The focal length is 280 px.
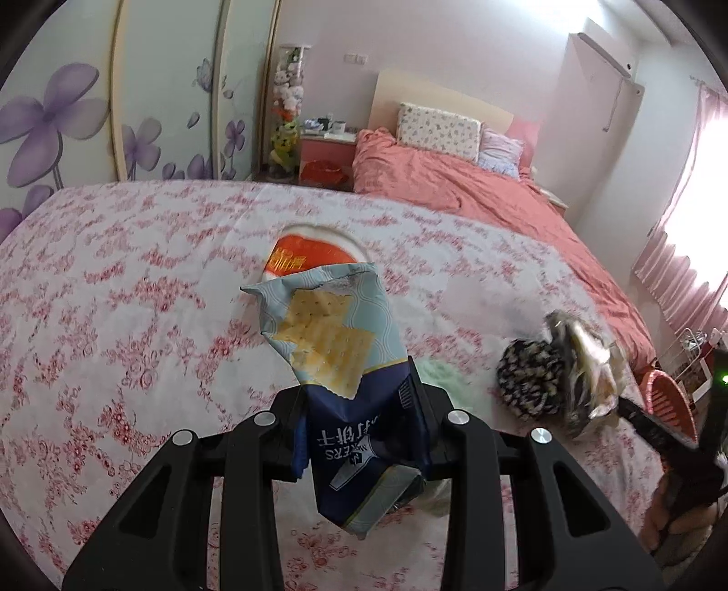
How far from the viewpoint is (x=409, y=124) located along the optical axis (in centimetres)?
180.7

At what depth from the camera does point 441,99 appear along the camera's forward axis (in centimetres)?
179.8

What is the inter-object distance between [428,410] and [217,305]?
208 mm

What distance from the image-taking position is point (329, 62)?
1.658 meters

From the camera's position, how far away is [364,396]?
93 millimetres

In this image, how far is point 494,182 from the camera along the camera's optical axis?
1717 millimetres

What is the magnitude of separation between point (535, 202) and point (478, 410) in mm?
2005

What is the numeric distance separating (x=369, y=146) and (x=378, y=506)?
6.282 feet

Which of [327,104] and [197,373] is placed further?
[327,104]

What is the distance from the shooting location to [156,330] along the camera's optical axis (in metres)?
0.189

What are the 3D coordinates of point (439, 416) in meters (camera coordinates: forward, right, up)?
(0.080, 0.024, -0.038)

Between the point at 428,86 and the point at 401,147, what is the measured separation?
0.655 metres

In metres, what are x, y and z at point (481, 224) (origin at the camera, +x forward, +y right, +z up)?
(0.456, 0.210, 0.127)

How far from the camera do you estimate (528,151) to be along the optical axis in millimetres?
2007

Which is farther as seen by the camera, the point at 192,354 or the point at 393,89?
the point at 393,89

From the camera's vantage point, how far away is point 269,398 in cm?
17.6

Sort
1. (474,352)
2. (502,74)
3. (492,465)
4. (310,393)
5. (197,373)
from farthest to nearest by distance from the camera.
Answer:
(502,74) → (474,352) → (197,373) → (310,393) → (492,465)

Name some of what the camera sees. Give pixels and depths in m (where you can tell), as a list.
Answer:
- tablecloth [113,295]
- red cup [310,255]: 0.238 m
- cracker bag [336,346]: 0.101 m
